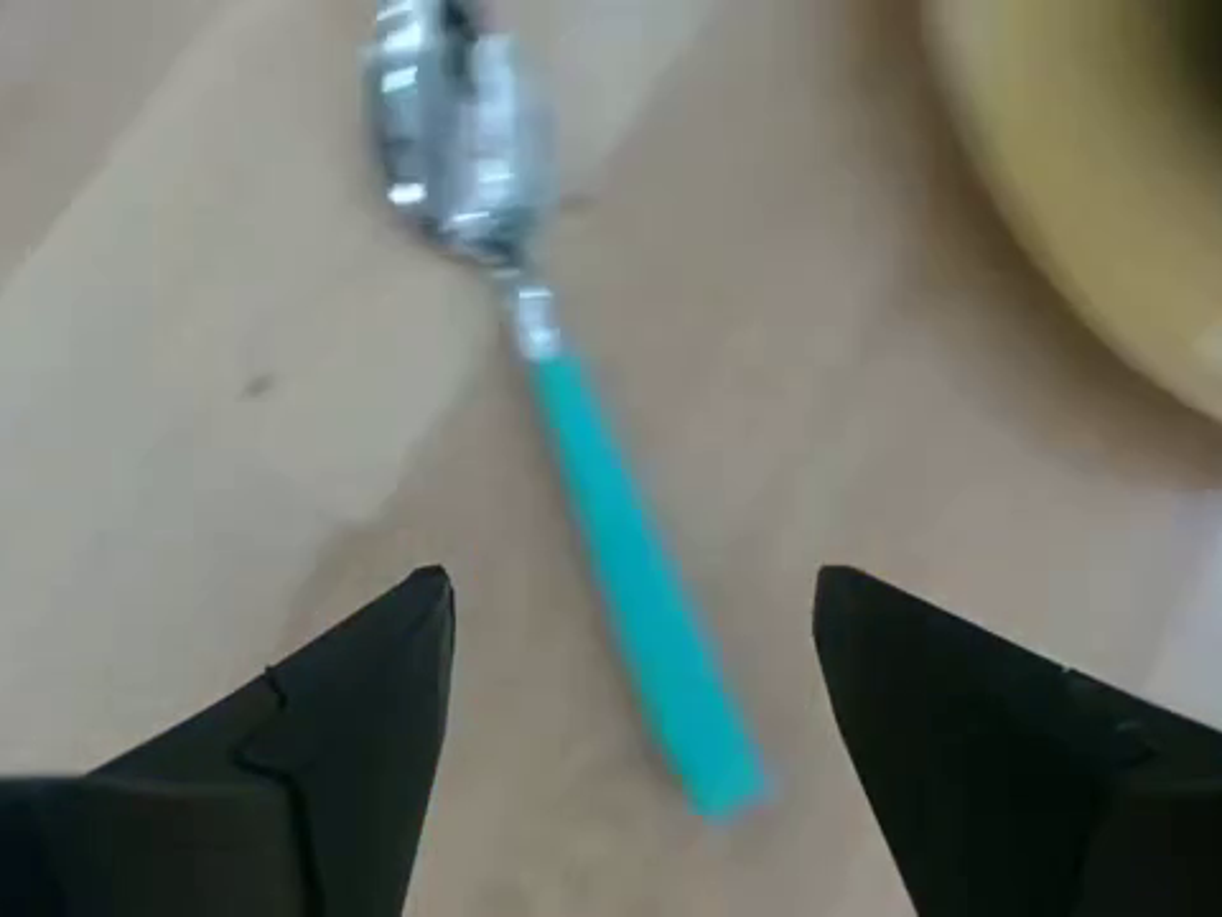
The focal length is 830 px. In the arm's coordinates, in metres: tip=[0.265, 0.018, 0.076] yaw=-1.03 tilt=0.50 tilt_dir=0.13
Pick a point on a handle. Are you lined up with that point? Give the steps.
Handle: pixel (632, 599)
Going straight down, the gripper lands at: (529, 586)
Gap right in the picture ≈ 0.025 m
Gap up in the picture ≈ -0.003 m
Picture right, in the arm's axes = (cos(yaw), sin(yaw)) = (cos(-1.03), sin(-1.03)) = (0.515, -0.857)
Picture up, in the arm's axes = (-sin(yaw), cos(yaw)) = (0.857, 0.515)
Move = gap right × picture right + gap up × picture up = 0.025 × (0.515, -0.857) + (-0.003) × (0.857, 0.515) = (0.010, -0.023) m
New position = tip + move = (0.265, 0.018) + (0.010, -0.023) = (0.275, -0.005) m
Distance to move = √(0.010² + (-0.023)²) = 0.025 m
Lined up (within 0.02 m)? 0.025 ≥ 0.02, so no
